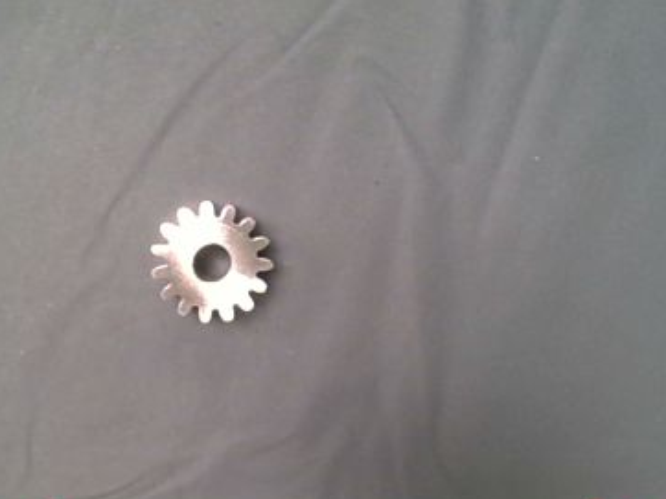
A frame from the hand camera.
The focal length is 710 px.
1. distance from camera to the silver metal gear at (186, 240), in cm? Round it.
Approximately 30 centimeters.
